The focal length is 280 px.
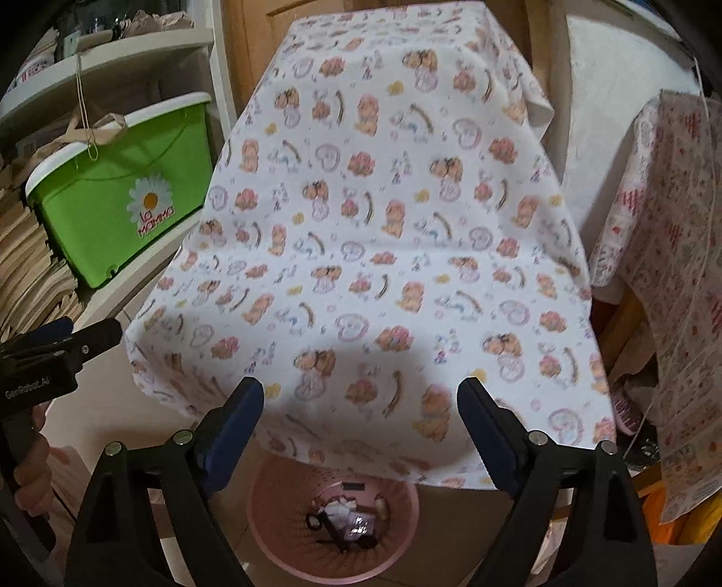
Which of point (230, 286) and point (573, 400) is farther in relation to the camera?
point (230, 286)

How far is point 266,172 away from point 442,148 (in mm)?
224

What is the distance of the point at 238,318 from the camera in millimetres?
286

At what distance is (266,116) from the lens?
0.283 m

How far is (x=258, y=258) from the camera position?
0.374 metres

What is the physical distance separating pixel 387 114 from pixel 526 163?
0.160m

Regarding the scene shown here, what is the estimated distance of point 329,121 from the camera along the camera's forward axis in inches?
10.76

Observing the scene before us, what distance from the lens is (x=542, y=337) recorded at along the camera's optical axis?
22.3cm

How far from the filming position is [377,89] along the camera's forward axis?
23.5cm

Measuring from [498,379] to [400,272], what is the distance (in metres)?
0.167

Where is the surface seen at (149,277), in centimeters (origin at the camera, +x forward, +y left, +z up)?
(41.4, 40.3, 5.1)

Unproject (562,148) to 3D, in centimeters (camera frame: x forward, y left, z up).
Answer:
(31.9, -33.8, 26.1)

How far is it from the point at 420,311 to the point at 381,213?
13.7 cm

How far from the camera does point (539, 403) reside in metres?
0.175

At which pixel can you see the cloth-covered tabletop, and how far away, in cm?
(384,226), 33.6 cm

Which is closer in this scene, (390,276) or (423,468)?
(423,468)

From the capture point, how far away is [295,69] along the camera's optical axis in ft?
0.796

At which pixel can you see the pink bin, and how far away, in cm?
[280, 492], 37.3 cm

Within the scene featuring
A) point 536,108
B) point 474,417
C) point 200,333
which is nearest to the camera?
point 474,417
